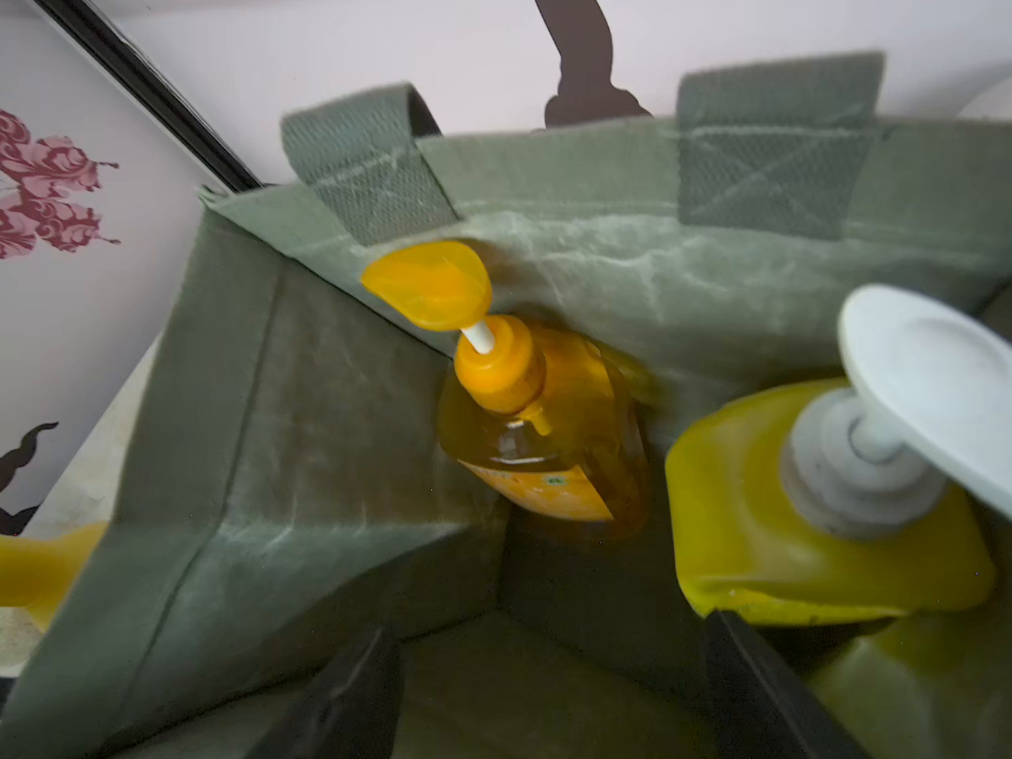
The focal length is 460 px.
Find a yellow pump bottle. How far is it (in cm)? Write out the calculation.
Position in the image: (538, 418)
Edges: (455, 459), (556, 330)
Size in the image = √((556 − 455)² + (459 − 330)²) = 164 px
True size ≈ 7.7 cm
Distance from the camera = focal length × true size / size in the image = 460 × 7.7 / 164 = 21.6 cm
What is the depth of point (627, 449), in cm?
24.9
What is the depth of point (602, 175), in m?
0.125
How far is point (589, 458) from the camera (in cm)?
22.0
